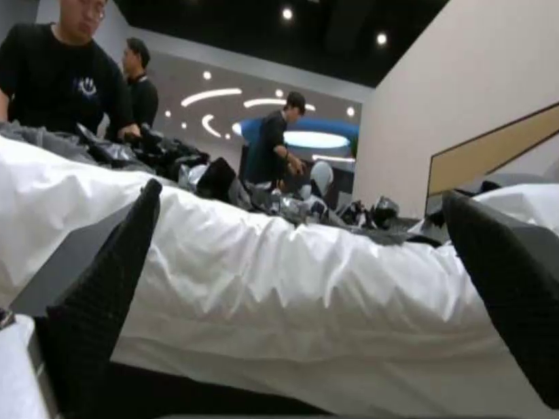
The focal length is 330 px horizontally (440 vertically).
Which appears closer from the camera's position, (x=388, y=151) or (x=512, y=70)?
(x=512, y=70)

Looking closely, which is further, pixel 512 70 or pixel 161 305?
pixel 512 70

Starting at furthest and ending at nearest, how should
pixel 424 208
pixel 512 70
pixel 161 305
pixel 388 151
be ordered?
pixel 388 151, pixel 424 208, pixel 512 70, pixel 161 305

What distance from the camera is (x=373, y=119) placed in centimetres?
363.7

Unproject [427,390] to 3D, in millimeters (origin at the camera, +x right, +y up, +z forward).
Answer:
(237, -217, 529)

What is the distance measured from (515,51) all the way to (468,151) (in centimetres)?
43.2

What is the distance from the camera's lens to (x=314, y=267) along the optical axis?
0.529 metres

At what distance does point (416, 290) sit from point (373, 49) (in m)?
5.253

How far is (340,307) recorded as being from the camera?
1.668ft

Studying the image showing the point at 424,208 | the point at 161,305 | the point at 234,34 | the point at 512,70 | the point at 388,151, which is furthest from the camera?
the point at 234,34

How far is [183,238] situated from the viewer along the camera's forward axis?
1.690ft

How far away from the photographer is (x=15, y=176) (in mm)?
521

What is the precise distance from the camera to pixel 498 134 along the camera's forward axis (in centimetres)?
166.6

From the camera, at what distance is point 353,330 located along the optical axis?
50.9 cm

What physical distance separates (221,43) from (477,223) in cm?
550.8

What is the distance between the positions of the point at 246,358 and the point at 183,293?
0.393ft

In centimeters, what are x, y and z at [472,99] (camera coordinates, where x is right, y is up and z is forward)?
(114.7, 49.2, 195.5)

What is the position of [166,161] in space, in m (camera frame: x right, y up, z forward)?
(-0.261, 0.084, 0.762)

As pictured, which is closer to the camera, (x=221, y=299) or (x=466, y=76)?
(x=221, y=299)

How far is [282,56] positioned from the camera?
5.161 meters

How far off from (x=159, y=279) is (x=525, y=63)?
1865 mm

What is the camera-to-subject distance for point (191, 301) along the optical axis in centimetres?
48.7

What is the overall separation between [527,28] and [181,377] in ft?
6.443
